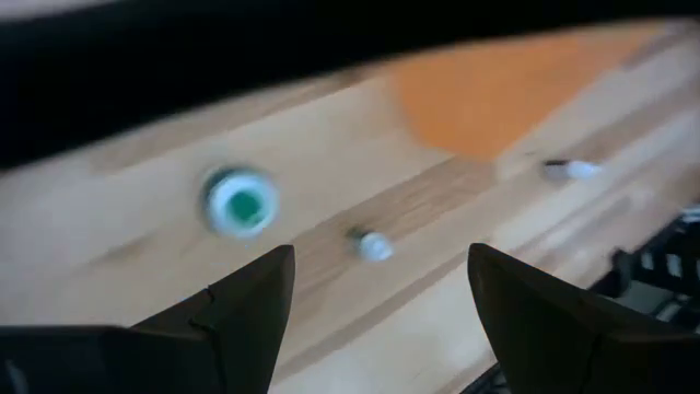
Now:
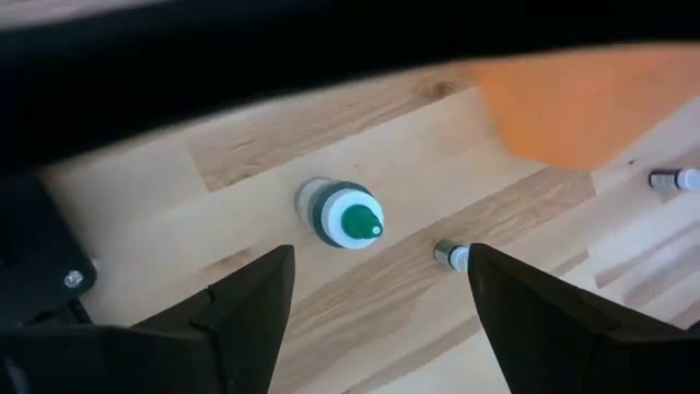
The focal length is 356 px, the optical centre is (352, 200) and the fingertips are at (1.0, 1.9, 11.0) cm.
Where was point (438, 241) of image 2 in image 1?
[350, 227]
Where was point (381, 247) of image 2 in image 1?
[292, 234]
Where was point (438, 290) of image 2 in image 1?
[351, 275]
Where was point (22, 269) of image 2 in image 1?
out of view
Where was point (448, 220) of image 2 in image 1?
[360, 208]
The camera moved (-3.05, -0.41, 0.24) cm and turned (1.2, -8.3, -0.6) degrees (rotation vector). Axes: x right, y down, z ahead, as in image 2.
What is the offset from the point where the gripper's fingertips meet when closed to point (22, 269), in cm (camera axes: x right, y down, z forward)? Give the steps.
Same point in image 1: out of view, so can't triangulate
Depth ~ 18.5 cm
Right of the camera ~ -17.4 cm
Down from the camera ~ 3.6 cm
From the fingertips = (right, down, depth) - fingertips = (-17.4, 3.6, 18.5) - (1.0, 1.9, 11.0) = (-18.4, 1.7, 7.5) cm
Is that point where the fingertips would close? no
